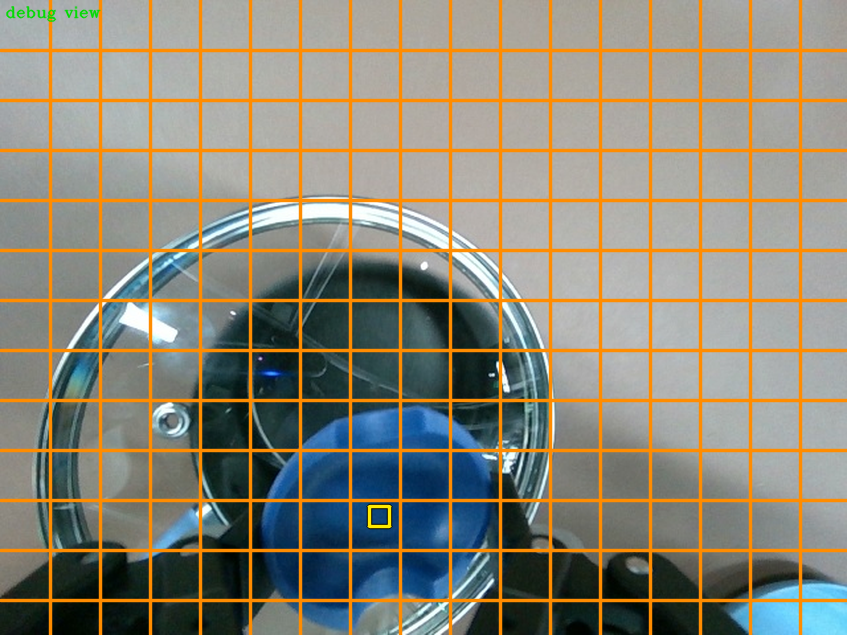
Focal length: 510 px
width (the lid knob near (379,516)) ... 5.9cm
